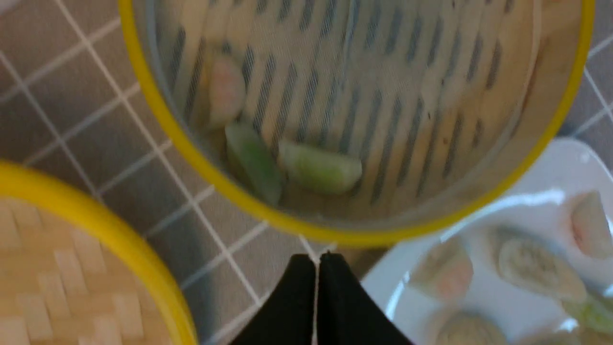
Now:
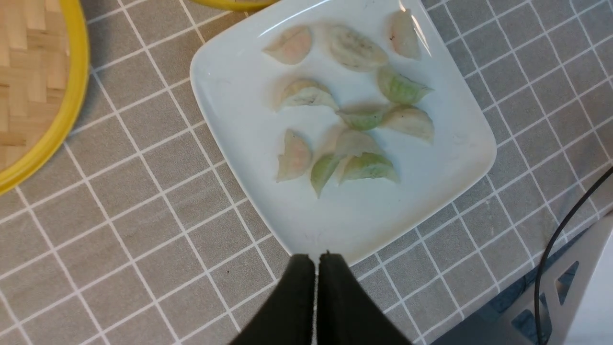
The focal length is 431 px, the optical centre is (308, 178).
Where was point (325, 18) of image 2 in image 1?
[482, 221]
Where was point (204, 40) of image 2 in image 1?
hidden
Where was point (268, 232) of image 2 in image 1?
out of view
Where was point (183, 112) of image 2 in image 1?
out of view
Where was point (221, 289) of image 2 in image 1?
out of view
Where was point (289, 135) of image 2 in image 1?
out of view
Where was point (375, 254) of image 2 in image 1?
out of view
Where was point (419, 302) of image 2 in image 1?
out of view
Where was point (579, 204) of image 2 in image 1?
out of view
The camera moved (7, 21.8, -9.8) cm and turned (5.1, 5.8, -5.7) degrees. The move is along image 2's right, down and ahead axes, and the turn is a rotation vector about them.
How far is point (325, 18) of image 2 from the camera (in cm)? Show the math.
Same point in image 1: (482, 221)
Lens distortion: small
With the camera's turn undone = (482, 221) rotated by (-5.1, -5.8, 5.7) degrees = (428, 273)
Shift in y = 273 - 18 = 255 px
Pixels from centre = 273 - 178 = 95 px
Depth = (focal length * move down - pixels from centre * move ahead) / shift = (431 * 21.8 - 95 * (-9.8)) / 255 = (9395.8 - (-931)) / 255 = 10326.8 / 255 = 40.5 cm
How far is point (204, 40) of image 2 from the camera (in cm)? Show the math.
Same point in image 1: hidden, so can't triangulate
Depth by eye ~ 39.2 cm
